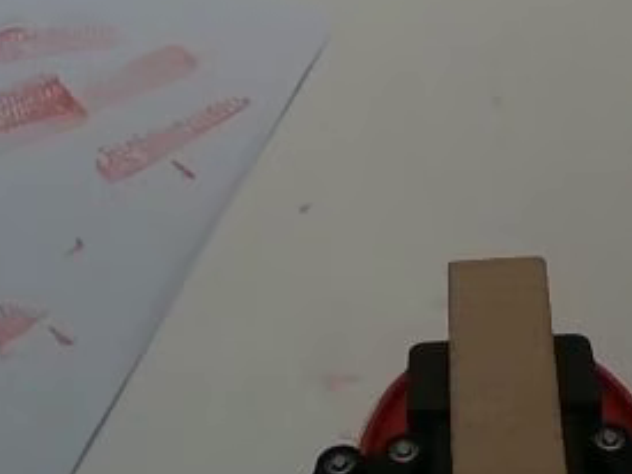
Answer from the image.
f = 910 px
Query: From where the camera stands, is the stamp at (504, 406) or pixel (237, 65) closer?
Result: The stamp at (504, 406).
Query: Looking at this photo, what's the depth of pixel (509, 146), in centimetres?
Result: 23.7 centimetres.
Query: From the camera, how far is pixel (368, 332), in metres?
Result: 0.211 metres.
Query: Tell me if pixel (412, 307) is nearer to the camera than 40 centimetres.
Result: Yes.
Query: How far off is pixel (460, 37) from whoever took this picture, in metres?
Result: 0.254 metres.
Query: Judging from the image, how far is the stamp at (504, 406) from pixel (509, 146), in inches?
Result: 4.1 inches.
